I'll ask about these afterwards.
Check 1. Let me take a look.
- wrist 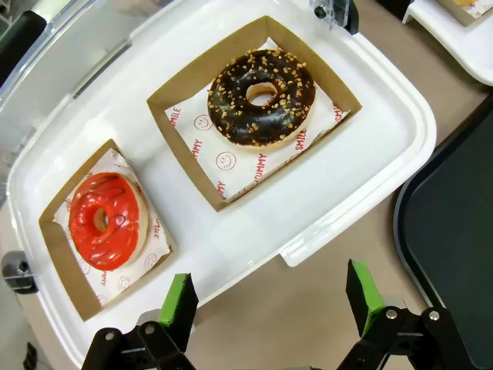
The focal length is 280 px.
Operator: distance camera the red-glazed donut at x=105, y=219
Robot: 247 millimeters
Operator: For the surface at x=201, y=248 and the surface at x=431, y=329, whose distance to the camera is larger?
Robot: the surface at x=201, y=248
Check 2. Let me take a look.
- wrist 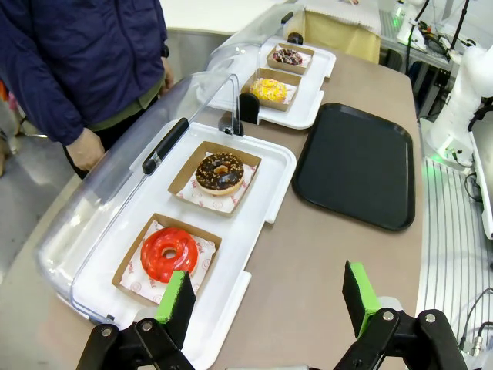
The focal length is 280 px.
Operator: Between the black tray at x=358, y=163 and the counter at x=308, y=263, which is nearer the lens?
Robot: the counter
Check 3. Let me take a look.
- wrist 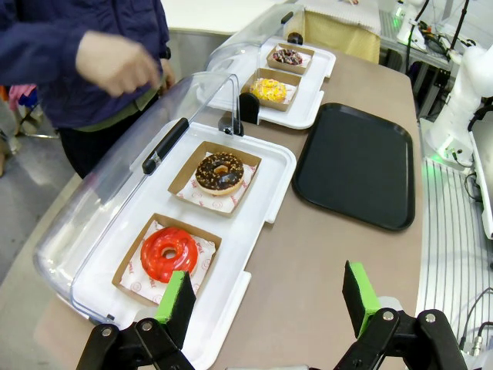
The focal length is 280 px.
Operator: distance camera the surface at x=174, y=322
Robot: 105 millimeters
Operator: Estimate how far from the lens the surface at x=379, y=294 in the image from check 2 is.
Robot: 414 millimeters
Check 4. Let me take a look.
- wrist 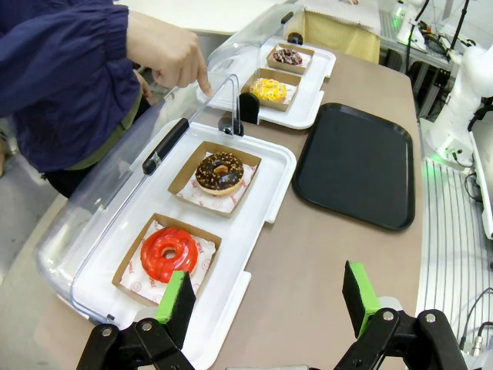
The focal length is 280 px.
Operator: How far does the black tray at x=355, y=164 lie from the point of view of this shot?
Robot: 587 millimeters
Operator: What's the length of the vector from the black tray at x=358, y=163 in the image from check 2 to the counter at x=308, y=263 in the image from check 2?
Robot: 271 millimeters
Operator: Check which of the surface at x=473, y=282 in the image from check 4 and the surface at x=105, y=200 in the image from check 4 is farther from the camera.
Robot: the surface at x=473, y=282 in the image from check 4
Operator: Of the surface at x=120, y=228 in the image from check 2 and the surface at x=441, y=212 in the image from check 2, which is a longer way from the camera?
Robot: the surface at x=441, y=212 in the image from check 2
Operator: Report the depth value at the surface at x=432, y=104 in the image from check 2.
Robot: 1636 millimeters
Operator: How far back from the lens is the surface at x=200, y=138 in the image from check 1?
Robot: 254 millimeters
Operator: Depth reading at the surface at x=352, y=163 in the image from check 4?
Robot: 589 millimeters
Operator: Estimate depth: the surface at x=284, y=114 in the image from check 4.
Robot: 664 millimeters
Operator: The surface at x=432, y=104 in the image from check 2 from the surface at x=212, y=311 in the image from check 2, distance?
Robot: 2030 millimeters
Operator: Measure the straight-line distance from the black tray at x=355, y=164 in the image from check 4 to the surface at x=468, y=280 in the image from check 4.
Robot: 444 millimeters
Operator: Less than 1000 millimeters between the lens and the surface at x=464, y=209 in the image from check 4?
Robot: yes
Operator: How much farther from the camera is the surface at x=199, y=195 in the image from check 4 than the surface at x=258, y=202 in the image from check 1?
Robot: 276 millimeters
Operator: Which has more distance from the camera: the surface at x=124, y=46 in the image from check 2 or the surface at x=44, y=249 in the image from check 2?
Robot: the surface at x=124, y=46 in the image from check 2
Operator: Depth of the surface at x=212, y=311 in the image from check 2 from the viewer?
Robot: 390 millimeters
